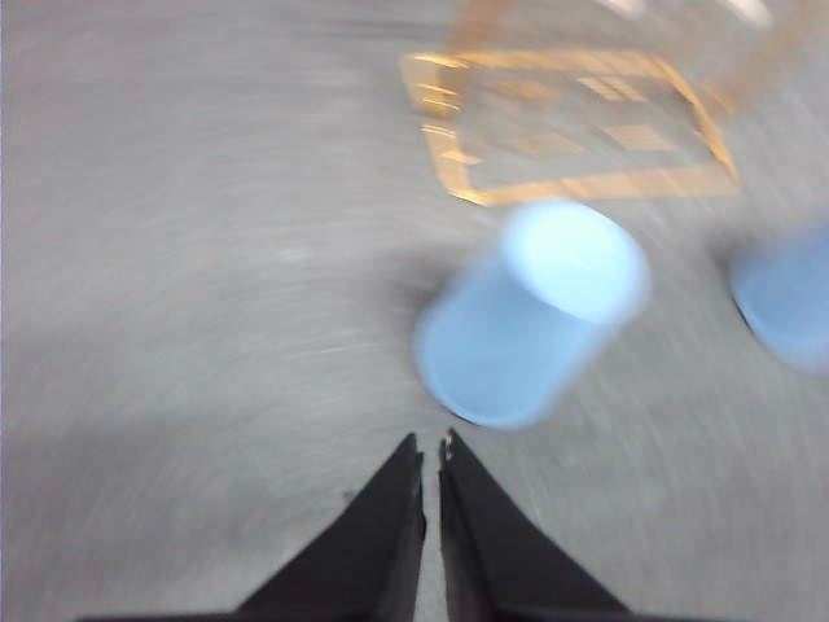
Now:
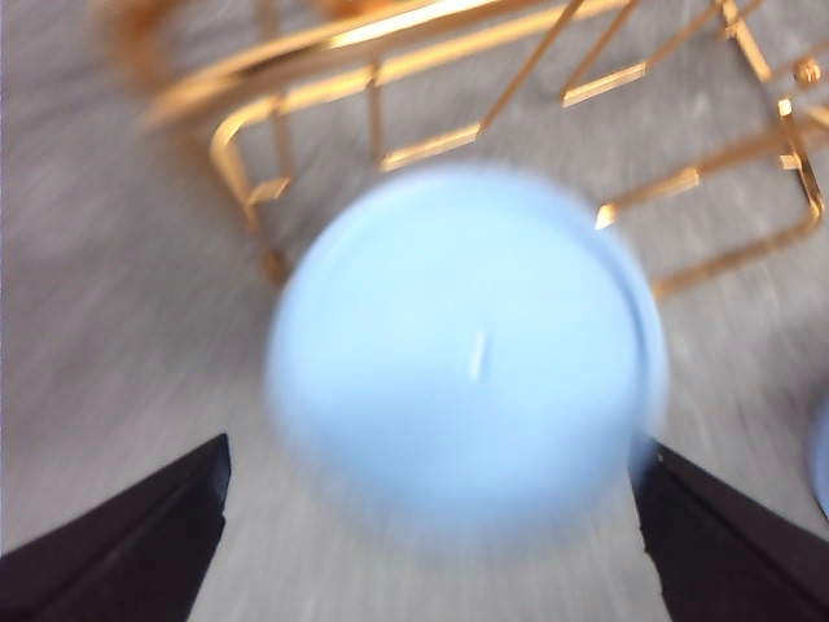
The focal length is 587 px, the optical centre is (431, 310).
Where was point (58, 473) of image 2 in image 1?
[281, 186]
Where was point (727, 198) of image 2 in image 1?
[661, 143]
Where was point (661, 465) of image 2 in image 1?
on the gripper
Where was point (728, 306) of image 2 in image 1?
[667, 192]
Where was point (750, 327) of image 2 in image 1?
[681, 204]
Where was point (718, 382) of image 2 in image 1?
[664, 227]
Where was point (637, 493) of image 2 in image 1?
on the gripper
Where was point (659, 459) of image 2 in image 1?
on the gripper
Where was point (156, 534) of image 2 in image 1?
on the gripper
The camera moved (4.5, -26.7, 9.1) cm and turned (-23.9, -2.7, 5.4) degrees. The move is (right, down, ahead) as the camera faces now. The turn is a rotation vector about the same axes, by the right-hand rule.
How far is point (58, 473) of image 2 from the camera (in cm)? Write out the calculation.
Same point in image 1: (281, 186)
Lens distortion: small
Without the rotation = (281, 186) rotated by (23.9, 2.7, -5.4) degrees = (258, -92)
Parallax in y = -92 - 473 = -565 px
Pixels from centre = -92 - 310 = -402 px
Depth = (focal length × move down - pixels from centre × move ahead) / parallax = (587 × (-26.7) - (-402) × 9.1) / (-565) = (-15672.9 - (-3658.2)) / (-565) = -12014.7 / (-565) = 21.3 cm
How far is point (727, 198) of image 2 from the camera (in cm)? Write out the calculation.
Same point in image 1: (661, 143)
Lens distortion: small
Without the rotation = (661, 143) rotated by (23.9, 2.7, -5.4) degrees = (725, -219)
Parallax in y = -219 - 198 = -417 px
Pixels from centre = -219 - 310 = -529 px
Depth = (focal length × move down - pixels from centre × move ahead) / parallax = (587 × (-26.7) - (-529) × 9.1) / (-417) = (-15672.9 - (-4813.9)) / (-417) = -10859 / (-417) = 26.0 cm
